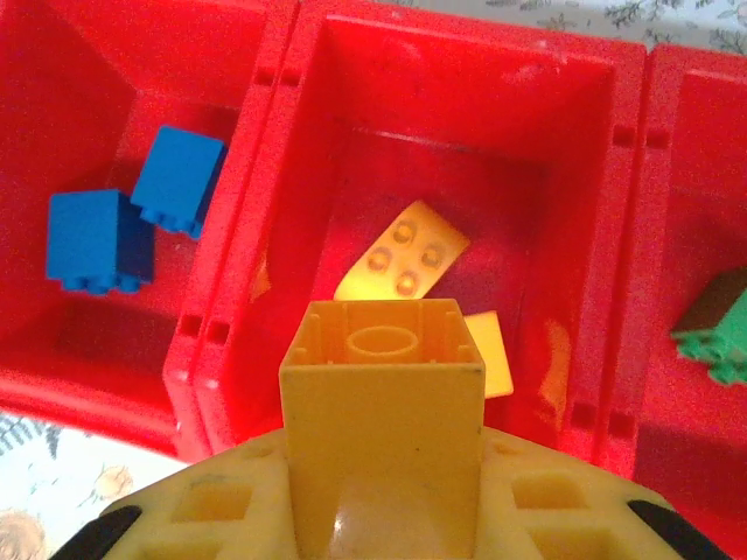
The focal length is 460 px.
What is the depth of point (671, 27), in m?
0.234
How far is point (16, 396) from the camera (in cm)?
18.5
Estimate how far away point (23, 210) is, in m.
0.194
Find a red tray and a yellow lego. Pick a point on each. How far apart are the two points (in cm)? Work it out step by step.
Red tray: at (89, 90), depth ~ 21.3 cm
Yellow lego: at (416, 250), depth ~ 19.9 cm
Gap across the image ~ 17.2 cm
Depth gap = 21.3 - 19.9 = 1.4 cm
Distance = sqrt(gap across the image**2 + depth gap**2) = sqrt(17.2**2 + 1.4**2) = 17.3 cm
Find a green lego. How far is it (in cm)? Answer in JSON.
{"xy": [709, 333], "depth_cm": 17.8}
